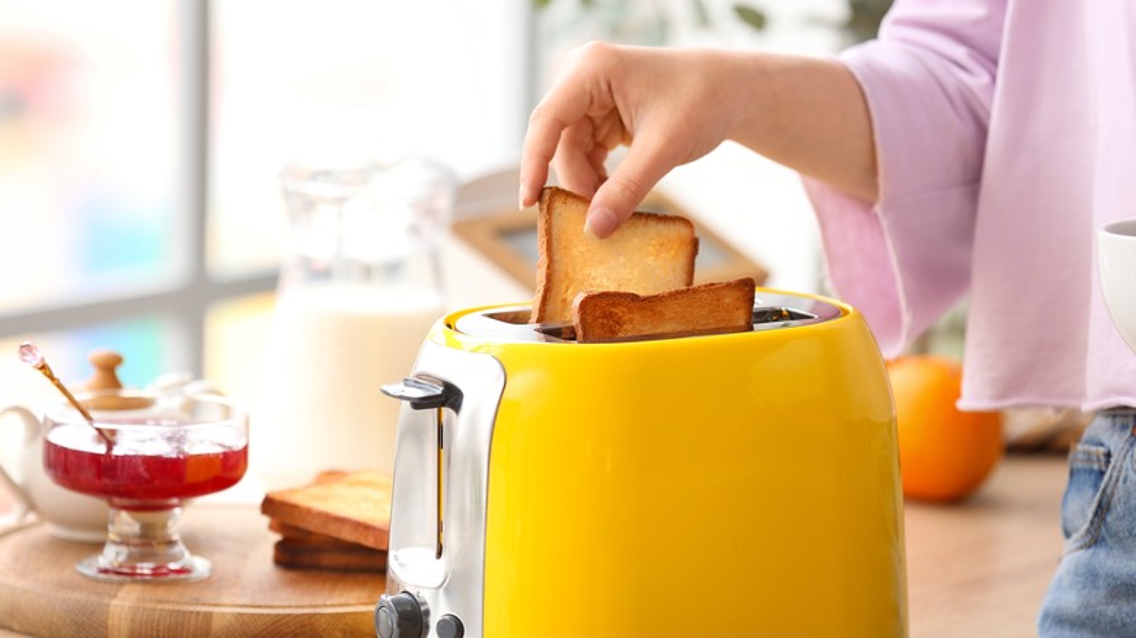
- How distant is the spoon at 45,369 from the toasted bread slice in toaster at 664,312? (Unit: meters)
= 0.33
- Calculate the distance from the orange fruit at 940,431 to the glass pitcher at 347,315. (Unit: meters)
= 0.38
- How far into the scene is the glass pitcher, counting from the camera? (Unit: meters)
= 1.55
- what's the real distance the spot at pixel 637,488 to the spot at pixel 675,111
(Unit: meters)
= 0.23
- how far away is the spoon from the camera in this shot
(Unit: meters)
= 1.23
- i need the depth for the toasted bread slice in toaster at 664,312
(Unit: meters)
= 1.09
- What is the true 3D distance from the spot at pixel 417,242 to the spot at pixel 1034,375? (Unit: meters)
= 0.49
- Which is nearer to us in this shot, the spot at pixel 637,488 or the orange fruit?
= spot at pixel 637,488
